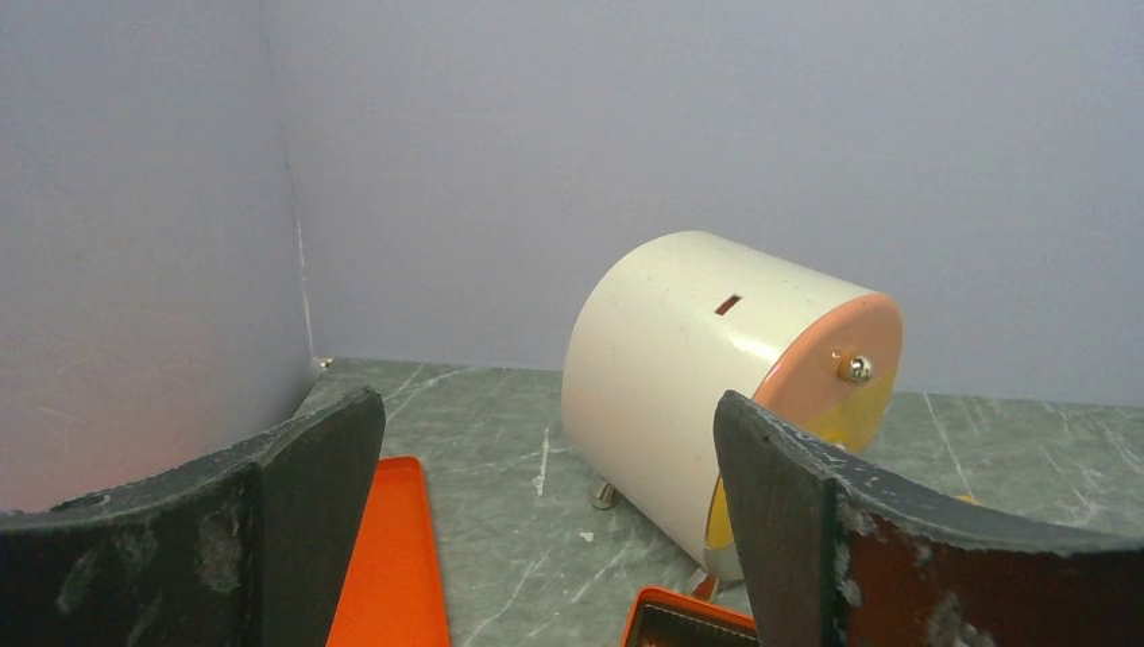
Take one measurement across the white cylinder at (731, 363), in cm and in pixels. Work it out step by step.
Physical size ≈ 22.7 cm
Endpoints: (618, 491), (814, 271)
Size in pixels = sqrt((814 - 618)^2 + (491 - 271)^2) = 295 px
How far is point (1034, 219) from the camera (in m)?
0.667
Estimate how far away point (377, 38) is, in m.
0.597
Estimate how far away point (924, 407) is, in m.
0.737
